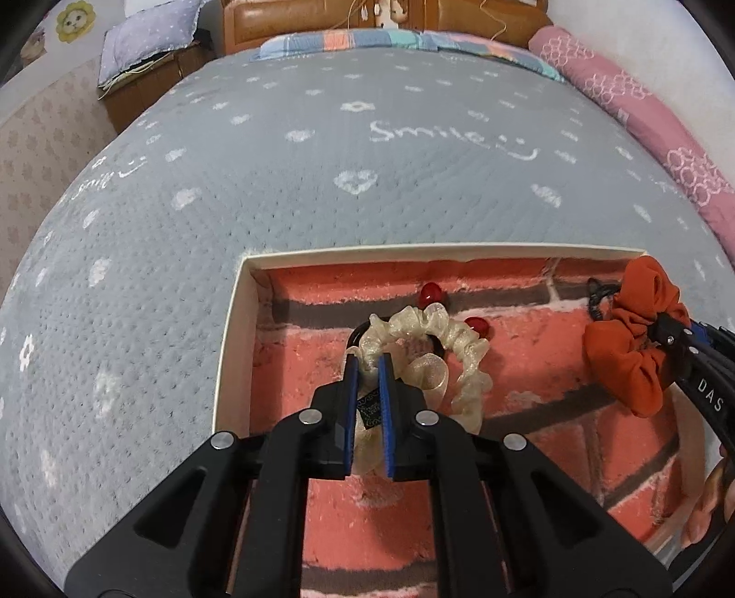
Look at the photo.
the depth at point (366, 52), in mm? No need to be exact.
It's about 684 mm away.

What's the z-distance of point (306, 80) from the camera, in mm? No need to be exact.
It's roughly 483 mm from the lens.

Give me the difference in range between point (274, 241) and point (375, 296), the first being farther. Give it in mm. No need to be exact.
Around 34 mm, I think.

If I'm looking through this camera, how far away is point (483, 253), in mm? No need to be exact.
163 mm.

